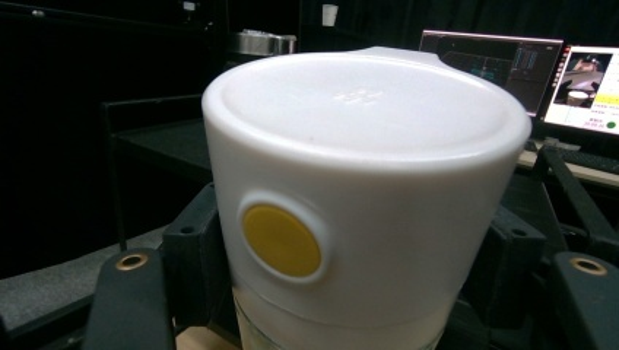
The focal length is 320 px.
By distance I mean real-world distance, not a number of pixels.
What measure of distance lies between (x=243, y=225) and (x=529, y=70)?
6.805 ft

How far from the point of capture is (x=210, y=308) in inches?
2.92

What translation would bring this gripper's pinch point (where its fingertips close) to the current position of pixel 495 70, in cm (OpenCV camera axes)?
(101.8, -58.2, 162.8)

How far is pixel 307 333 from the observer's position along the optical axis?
0.067 metres

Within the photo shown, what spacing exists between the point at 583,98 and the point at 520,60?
349 mm

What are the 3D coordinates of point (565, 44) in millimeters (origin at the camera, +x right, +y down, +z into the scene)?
(1285, -655, 1581)

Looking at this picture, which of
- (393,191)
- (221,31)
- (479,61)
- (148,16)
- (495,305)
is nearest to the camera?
(393,191)

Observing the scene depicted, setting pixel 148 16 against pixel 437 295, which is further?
pixel 148 16

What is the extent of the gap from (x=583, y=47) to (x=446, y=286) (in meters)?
2.071

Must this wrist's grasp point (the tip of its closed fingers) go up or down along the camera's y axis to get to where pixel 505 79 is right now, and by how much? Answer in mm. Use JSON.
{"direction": "up", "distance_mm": 528}

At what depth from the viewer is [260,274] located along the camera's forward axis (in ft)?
0.212

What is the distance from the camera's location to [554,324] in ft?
0.207

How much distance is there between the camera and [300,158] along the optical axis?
0.158 ft

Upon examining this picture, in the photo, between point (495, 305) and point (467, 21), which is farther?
point (467, 21)

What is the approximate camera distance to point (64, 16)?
961 mm

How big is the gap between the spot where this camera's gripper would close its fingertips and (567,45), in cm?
205.3

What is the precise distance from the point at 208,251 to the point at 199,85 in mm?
1512

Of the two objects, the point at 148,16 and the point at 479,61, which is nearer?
the point at 148,16

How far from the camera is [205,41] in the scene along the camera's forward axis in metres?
1.402

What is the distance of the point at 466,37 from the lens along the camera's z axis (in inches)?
69.80

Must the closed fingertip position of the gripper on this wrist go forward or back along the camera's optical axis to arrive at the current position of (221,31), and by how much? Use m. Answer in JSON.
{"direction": "forward", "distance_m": 1.239}

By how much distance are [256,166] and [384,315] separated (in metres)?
0.039

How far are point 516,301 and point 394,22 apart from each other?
2.406m

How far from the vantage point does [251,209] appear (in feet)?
0.185

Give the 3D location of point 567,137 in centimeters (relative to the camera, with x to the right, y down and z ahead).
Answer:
(132.3, -19.0, 161.6)

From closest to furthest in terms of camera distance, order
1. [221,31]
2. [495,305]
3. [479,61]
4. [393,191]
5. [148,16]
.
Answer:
[393,191], [495,305], [148,16], [221,31], [479,61]

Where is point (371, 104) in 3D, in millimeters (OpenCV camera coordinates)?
(12, -14, 62)
